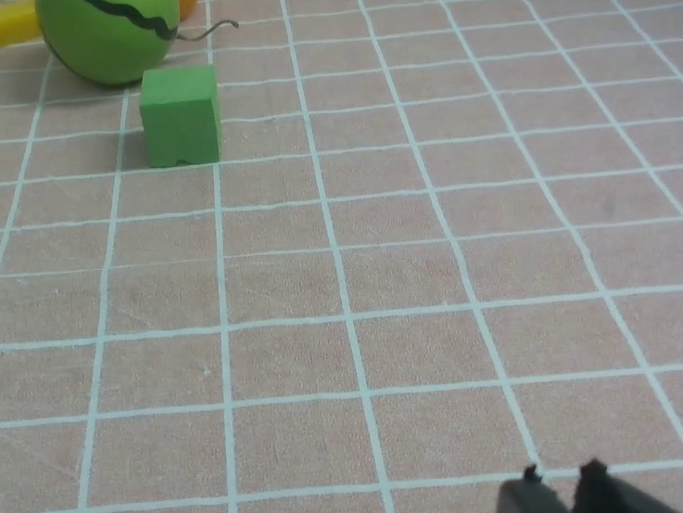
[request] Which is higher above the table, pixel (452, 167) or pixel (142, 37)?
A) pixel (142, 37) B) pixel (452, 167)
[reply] A)
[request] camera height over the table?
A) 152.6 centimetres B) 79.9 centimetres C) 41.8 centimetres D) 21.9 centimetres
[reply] D)
